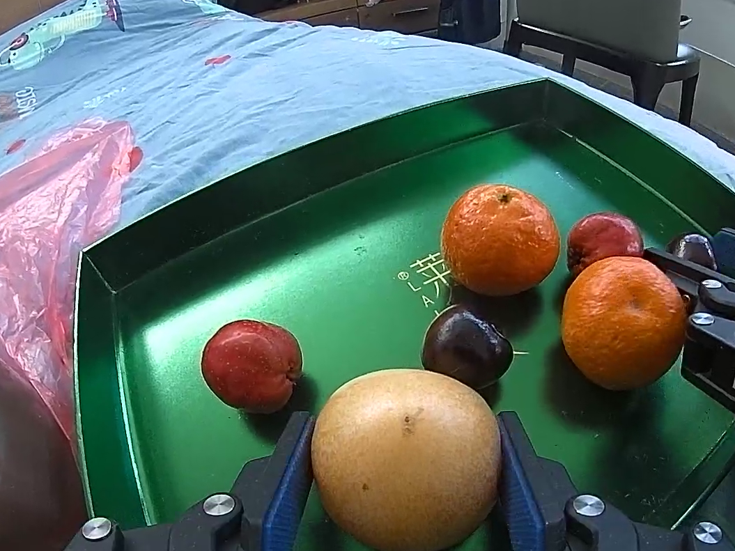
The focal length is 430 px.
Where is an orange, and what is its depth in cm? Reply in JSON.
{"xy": [500, 240], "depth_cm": 14.5}
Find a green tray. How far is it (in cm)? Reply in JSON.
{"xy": [322, 240], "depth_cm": 19.9}
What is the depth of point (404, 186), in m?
0.221
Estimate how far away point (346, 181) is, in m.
0.225
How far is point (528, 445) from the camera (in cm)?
9.9
